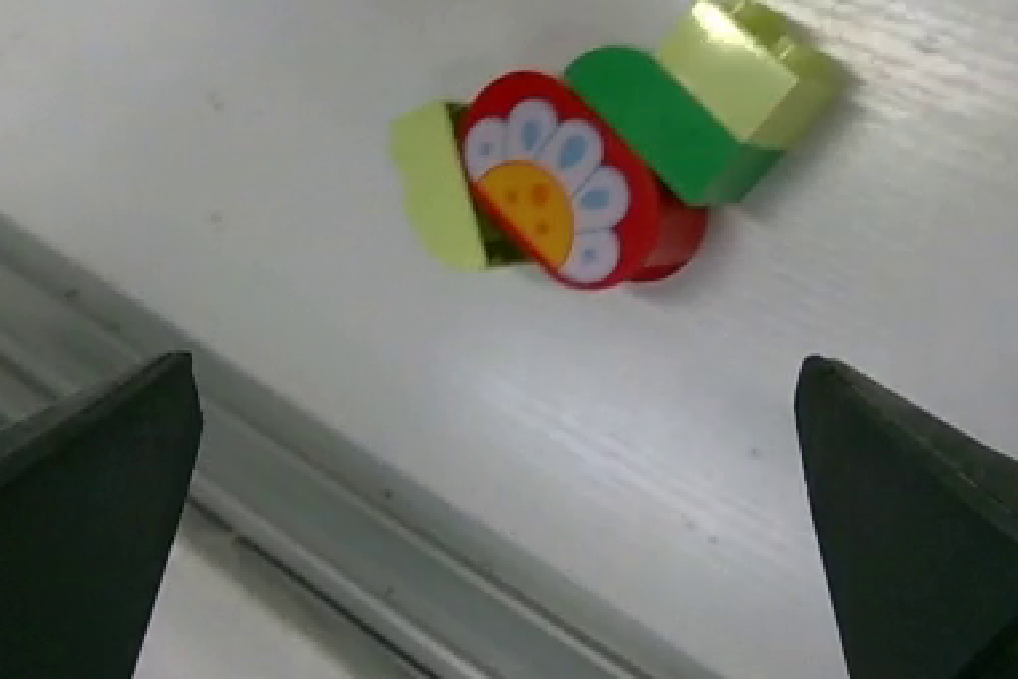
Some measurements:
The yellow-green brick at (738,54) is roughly 38 millimeters across.
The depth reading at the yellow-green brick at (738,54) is 235 millimeters.
